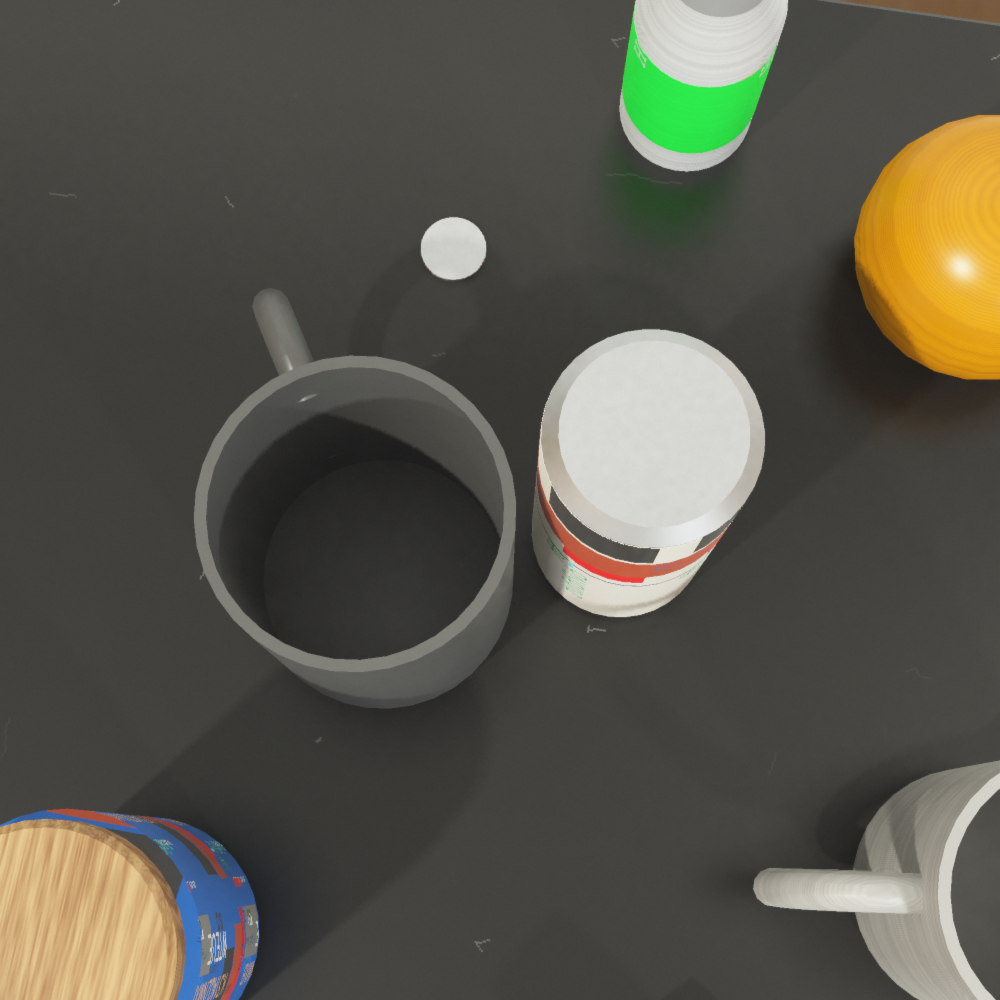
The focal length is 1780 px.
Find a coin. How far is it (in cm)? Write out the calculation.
Position in the image: (453, 249)
Endpoints: (420, 249), (486, 249)
Apparent size = 486 − 420 = 66 px
Physical size ≈ 2.1 cm
Distance = focal length × physical size ÷ apparent size = 1780 × 2.1 ÷ 66 = 56.6 cm
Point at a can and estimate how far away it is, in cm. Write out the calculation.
Position in the image: (641, 469)
Endpoints: (544, 409), (725, 530)
Apparent size = √((725 − 544)² + (530 − 409)²) = 218 px
Physical size ≈ 5.1 cm
Distance = focal length × physical size ÷ apparent size = 1780 × 5.1 ÷ 218 = 41.6 cm
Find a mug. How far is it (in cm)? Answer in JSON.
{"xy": [922, 890], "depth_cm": 43.9}
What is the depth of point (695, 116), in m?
0.528
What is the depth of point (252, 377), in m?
0.558
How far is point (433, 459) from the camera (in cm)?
53.1
